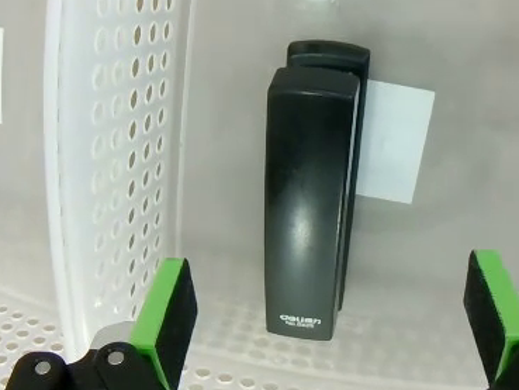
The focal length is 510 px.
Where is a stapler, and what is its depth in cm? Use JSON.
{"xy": [312, 189], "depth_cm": 17.1}
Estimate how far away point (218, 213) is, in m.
0.228
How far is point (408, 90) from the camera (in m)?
0.206
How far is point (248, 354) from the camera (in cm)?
24.5
